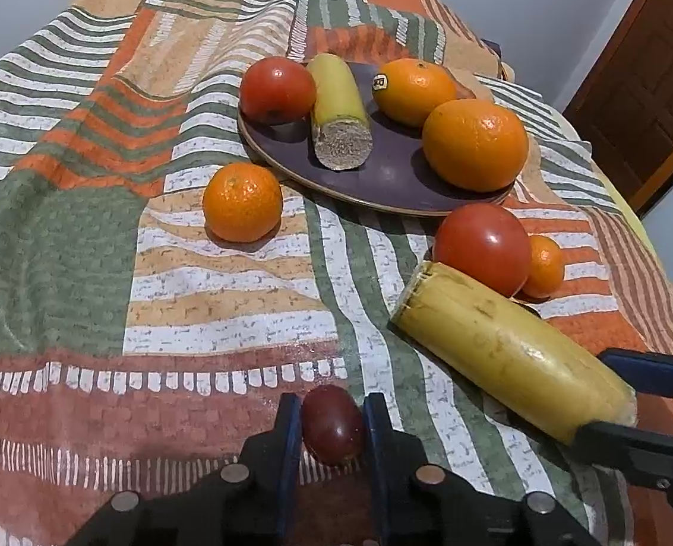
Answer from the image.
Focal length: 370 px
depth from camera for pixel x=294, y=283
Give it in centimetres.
roughly 15.5 cm
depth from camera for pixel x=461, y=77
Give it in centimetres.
roughly 35.4 cm
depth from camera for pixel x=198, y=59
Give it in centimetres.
roughly 28.1 cm
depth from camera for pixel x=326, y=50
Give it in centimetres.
roughly 30.1 cm
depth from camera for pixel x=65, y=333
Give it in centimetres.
roughly 11.3 cm
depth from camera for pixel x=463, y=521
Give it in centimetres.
roughly 5.7 cm
